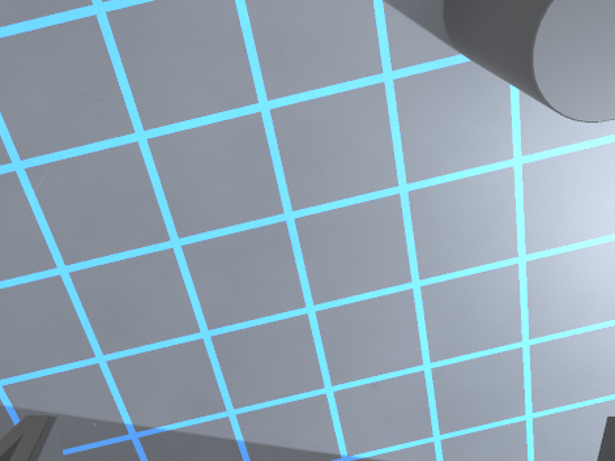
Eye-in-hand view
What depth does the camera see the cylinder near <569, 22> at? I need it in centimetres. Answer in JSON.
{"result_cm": 13.8}
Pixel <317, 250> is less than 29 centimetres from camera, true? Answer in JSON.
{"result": true}
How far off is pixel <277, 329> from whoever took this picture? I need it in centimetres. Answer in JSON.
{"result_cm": 23.4}
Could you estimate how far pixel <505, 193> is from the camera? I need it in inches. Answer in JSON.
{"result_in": 8.7}
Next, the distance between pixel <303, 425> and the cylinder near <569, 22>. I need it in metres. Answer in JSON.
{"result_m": 0.179}
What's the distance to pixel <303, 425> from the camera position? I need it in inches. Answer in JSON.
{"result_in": 10.1}
